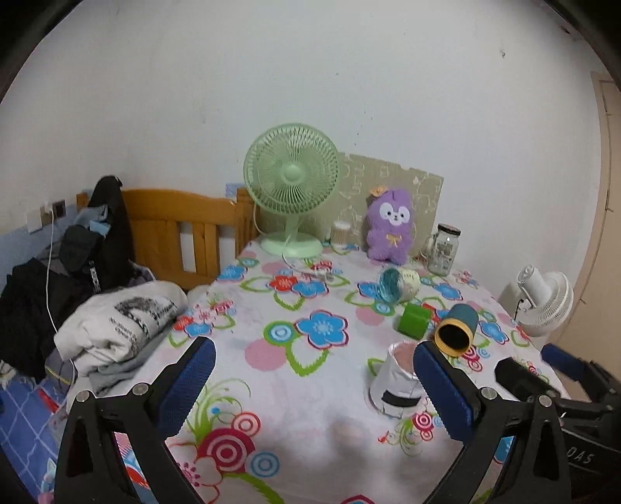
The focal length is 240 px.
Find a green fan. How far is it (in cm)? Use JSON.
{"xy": [292, 168], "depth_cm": 47.0}
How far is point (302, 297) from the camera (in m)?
0.444
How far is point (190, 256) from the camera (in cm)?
79.6
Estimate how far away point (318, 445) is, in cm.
19.0
